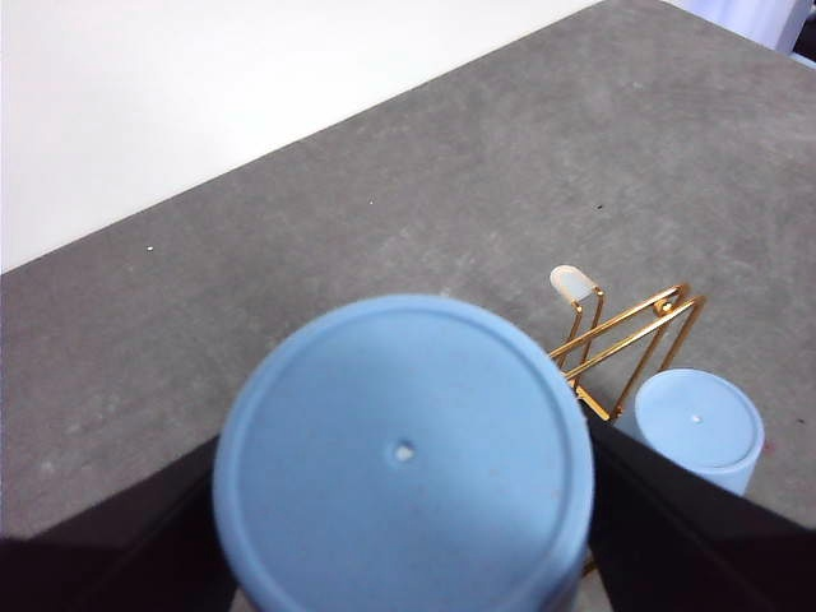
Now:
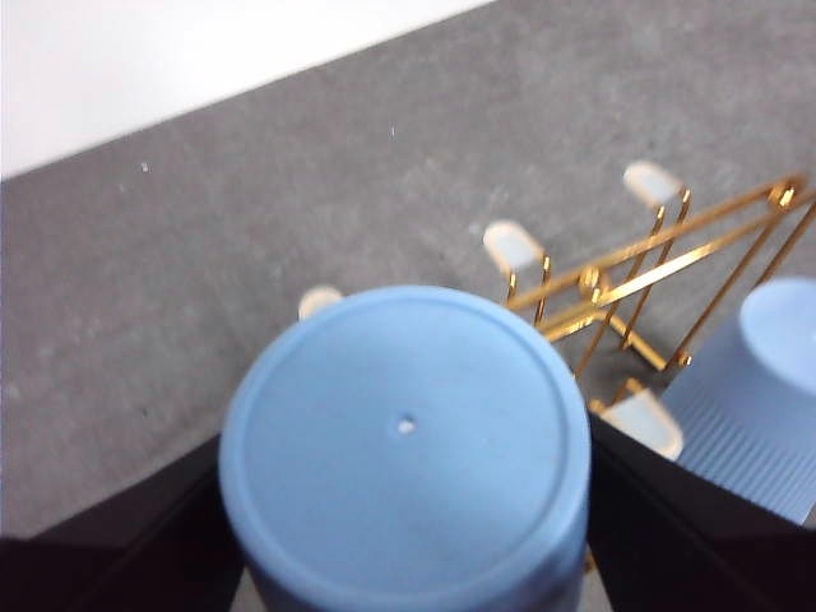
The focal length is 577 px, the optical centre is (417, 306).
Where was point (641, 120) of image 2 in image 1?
[592, 182]
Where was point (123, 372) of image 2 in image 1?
[142, 444]
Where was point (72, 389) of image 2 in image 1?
[99, 461]
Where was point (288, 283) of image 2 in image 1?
hidden
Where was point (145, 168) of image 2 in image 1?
[150, 249]
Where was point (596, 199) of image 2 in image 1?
[551, 261]
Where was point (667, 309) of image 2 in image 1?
[612, 363]
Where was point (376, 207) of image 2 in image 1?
[358, 277]
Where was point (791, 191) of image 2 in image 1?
[670, 304]
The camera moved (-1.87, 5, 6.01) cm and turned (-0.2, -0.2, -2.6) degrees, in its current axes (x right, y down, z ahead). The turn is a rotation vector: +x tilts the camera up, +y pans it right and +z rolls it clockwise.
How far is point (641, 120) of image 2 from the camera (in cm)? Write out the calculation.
Match in image 1: (592, 182)
Lens distortion: small
Without the rotation = (592, 182) rotated by (0.2, 0.2, 2.6) degrees = (600, 188)
Shift in y = 188 - 120 = 68 px
Pixels from centre = 188 - 306 = -118 px
Depth = (focal length × move down - pixels from centre × move ahead) / shift = (577 × 5 - (-118) × 6.01) / 68 = (2885 - (-709.18)) / 68 = 3594.18 / 68 = 52.9 cm
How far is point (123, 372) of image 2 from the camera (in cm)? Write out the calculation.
Match in image 1: (142, 444)
Lens distortion: small
Without the rotation = (142, 444) rotated by (0.2, 0.2, 2.6) degrees = (139, 429)
Shift in y = 429 - 372 = 57 px
Pixels from centre = 429 - 306 = 123 px
Depth = (focal length × move down - pixels from centre × move ahead) / shift = (577 × 5 - 123 × 6.01) / 57 = (2885 - 739.23) / 57 = 2145.77 / 57 = 37.6 cm
